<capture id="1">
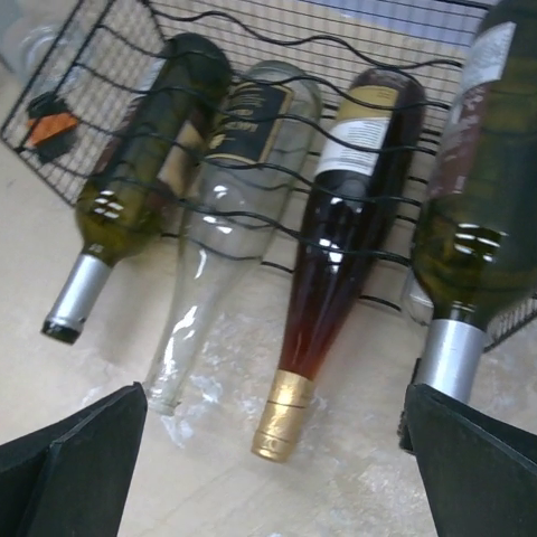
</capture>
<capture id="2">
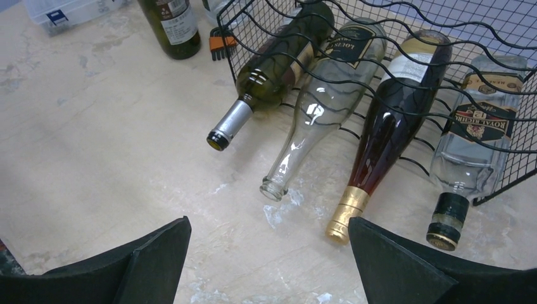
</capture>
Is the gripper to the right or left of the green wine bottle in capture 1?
Left

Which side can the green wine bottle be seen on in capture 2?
Left

